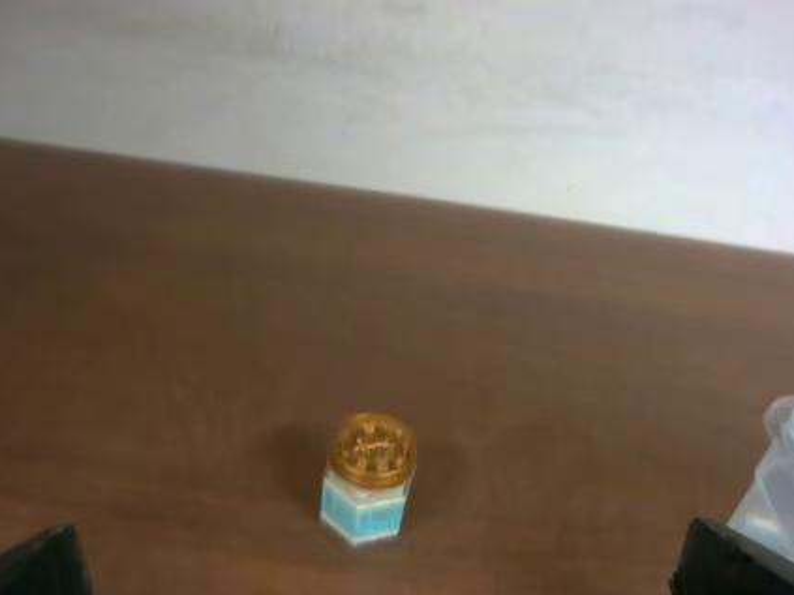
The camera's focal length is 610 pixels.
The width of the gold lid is 38 mm.
